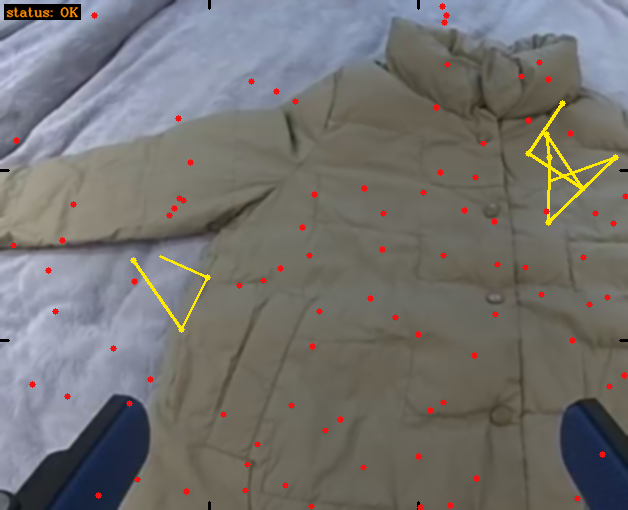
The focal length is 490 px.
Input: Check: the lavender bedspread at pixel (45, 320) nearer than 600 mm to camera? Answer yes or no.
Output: Yes
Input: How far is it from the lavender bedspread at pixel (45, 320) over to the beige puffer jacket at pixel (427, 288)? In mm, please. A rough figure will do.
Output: Roughly 371 mm
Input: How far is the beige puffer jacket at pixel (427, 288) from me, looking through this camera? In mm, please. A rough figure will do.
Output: Roughly 394 mm
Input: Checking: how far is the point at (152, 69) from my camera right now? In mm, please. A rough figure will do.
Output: Roughly 680 mm
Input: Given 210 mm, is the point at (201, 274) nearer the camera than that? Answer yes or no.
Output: No
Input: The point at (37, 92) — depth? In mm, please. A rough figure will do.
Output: Roughly 638 mm
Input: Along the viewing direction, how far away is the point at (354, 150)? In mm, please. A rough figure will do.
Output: Roughly 489 mm
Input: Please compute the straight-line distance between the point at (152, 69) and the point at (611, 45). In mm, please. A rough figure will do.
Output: Roughly 705 mm
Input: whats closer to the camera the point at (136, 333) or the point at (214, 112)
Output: The point at (136, 333)
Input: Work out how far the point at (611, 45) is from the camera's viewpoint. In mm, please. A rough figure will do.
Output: Roughly 623 mm
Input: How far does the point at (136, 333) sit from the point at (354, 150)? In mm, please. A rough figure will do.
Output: Roughly 273 mm
